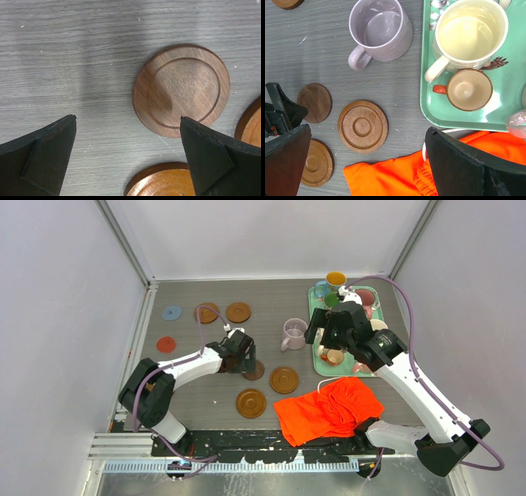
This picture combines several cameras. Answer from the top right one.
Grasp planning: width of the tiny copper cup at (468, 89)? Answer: About 6.5 cm
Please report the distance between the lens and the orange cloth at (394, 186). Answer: About 38.2 cm
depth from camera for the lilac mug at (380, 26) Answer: About 39.3 cm
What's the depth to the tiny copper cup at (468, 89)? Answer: About 34.1 cm
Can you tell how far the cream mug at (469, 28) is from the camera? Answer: About 34.1 cm
